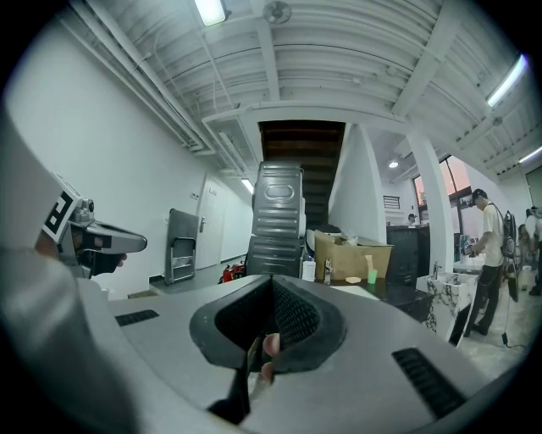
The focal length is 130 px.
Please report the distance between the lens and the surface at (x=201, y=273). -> It's roughly 7.2 ft from the lens.
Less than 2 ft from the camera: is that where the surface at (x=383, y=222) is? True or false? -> false
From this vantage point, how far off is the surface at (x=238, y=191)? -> 13.4 ft from the camera.
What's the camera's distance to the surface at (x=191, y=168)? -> It's roughly 7.0 ft from the lens.
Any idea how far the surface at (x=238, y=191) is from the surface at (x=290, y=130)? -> Somewhere around 9.2 ft.
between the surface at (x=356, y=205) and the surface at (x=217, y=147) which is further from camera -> The surface at (x=217, y=147) is further away.
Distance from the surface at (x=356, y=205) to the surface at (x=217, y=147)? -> Estimated: 8.3 ft.
